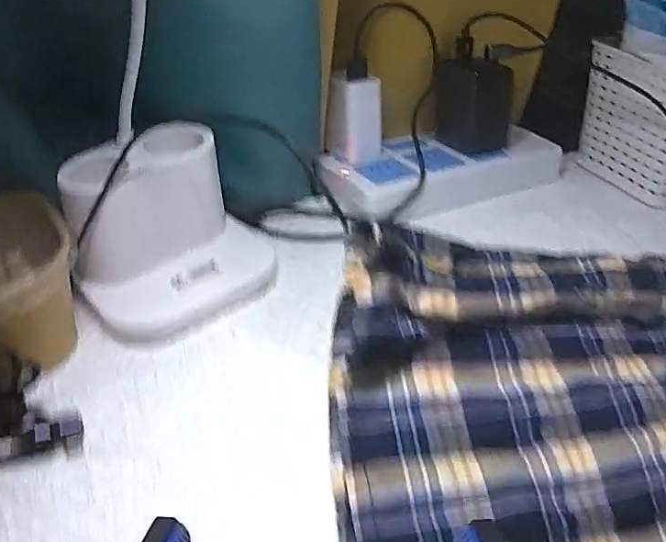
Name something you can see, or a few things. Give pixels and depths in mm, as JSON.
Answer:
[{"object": "white bench", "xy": [192, 443], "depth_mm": 216}]

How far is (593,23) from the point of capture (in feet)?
1.25

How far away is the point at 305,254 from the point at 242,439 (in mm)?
138

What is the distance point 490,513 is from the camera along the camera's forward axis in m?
0.18

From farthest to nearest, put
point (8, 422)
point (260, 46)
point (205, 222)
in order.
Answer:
point (205, 222)
point (260, 46)
point (8, 422)

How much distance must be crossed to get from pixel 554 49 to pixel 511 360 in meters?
0.30

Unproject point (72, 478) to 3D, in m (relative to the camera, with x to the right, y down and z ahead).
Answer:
(-0.106, 0.079, 0.198)

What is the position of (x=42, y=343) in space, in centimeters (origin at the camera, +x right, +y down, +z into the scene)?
(-13.2, 2.8, 23.1)

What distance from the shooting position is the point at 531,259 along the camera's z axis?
0.993 ft

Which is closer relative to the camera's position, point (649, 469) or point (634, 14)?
point (649, 469)

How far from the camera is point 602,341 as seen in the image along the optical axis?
244mm

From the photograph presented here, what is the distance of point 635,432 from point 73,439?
0.24 metres

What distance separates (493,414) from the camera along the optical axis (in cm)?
21.6

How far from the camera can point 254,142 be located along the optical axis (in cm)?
32.7

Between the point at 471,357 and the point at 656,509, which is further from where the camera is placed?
the point at 471,357

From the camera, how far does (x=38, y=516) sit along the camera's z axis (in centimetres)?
18.1

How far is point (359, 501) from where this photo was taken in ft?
0.61
